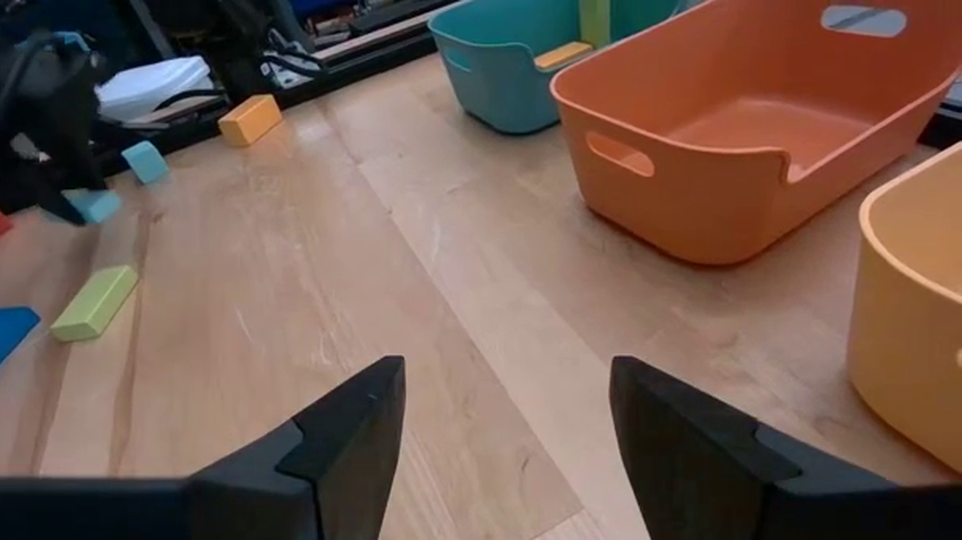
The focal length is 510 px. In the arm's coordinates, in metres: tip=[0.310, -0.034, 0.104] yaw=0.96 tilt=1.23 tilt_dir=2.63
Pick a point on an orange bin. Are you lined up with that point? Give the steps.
Orange bin: at (741, 133)
Going straight down, the gripper lands: below the picture
Gap right in the picture: about 0.161 m
Gap up in the picture: about 0.269 m
Picture right, in the arm's axes = (cos(yaw), sin(yaw)) = (cos(0.96), sin(0.96)) = (0.574, 0.819)
Picture up, in the arm's axes = (-sin(yaw), cos(yaw)) = (-0.819, 0.574)
Move = gap right * picture right + gap up * picture up = 0.161 * (0.574, 0.819) + 0.269 * (-0.819, 0.574) = (-0.128, 0.286) m
New position = tip + move = (0.310, -0.034) + (-0.128, 0.286) = (0.182, 0.252) m
Length of the move = sqrt((-0.128)^2 + 0.286^2) = 0.313 m
Lined up (within 0.02 m)? 0.313 >= 0.02, so no
